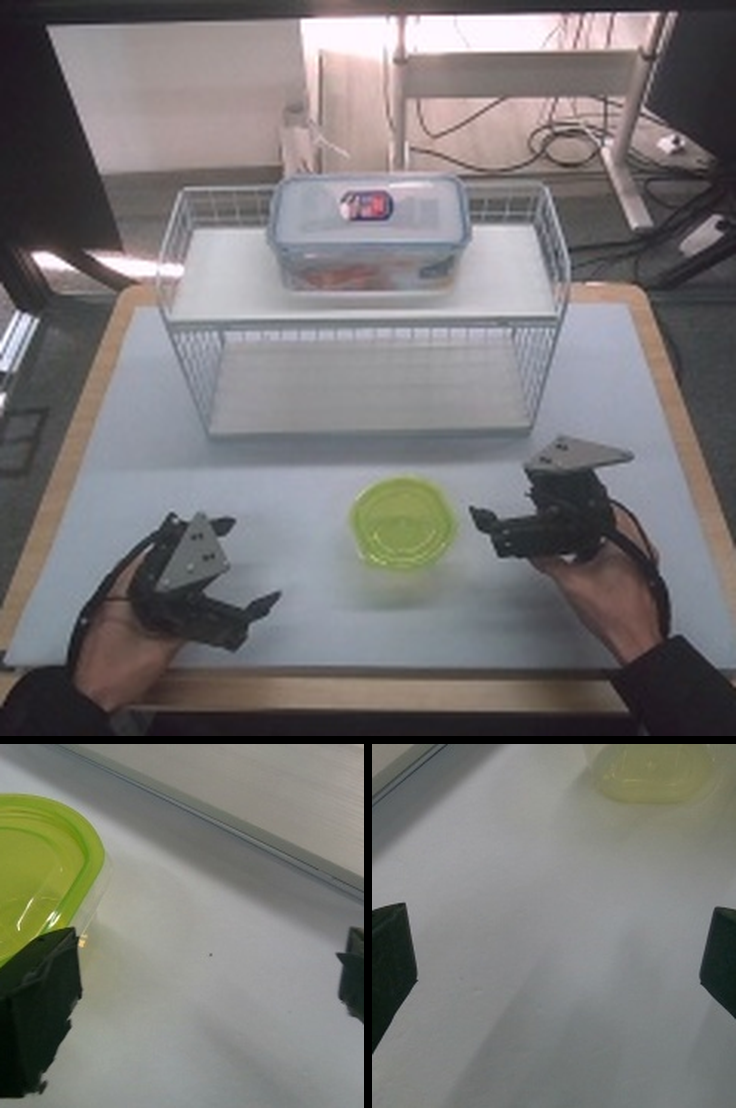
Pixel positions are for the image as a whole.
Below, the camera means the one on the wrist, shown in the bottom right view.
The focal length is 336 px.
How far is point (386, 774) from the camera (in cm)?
22.0
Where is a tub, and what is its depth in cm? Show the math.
Pixel: (652, 769)
Edge pixels: (591, 774), (711, 774)
Apparent size = 711 - 591 = 120 px
True size ≈ 7.0 cm
Distance = focal length × true size / apparent size = 336 × 7.0 / 120 = 19.6 cm
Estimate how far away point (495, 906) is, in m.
0.167
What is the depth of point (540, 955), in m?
0.150
